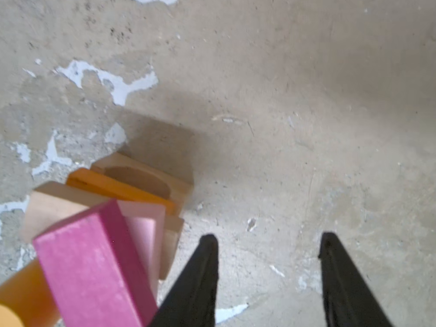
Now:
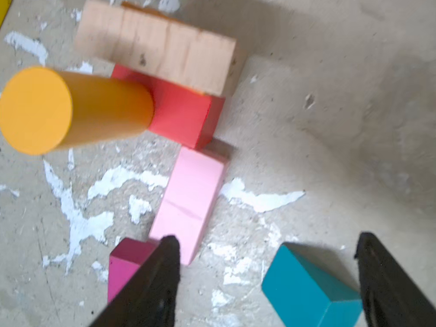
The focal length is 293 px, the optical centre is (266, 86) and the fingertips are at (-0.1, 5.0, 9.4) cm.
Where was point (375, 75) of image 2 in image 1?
[307, 199]
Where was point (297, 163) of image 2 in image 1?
[241, 280]
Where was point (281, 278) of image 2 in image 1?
out of view
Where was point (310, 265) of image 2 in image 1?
out of view
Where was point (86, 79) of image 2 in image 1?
[35, 290]
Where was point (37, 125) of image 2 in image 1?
out of view
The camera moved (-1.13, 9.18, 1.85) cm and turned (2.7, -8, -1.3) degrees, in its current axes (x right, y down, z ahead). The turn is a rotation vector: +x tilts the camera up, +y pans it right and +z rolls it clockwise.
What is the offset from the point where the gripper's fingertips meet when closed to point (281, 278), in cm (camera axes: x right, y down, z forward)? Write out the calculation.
Match in image 1: out of view, so can't triangulate
Estimated depth ≈ 17.2 cm
Right of the camera ≈ 0.9 cm
Down from the camera ≈ 10.6 cm
From the fingertips = (right, down, depth) - fingertips = (0.9, 10.6, 17.2) - (-0.1, 5.0, 9.4) = (1.0, 5.6, 7.8) cm
Between the fingers? no
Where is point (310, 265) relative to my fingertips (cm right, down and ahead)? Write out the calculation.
Match in image 1: out of view, so can't triangulate
Estimated depth ≈ 17.3 cm
Right of the camera ≈ 2.6 cm
Down from the camera ≈ 9.9 cm
From the fingertips = (right, down, depth) - fingertips = (2.6, 9.9, 17.3) - (-0.1, 5.0, 9.4) = (2.7, 4.9, 7.9) cm
Between the fingers? no
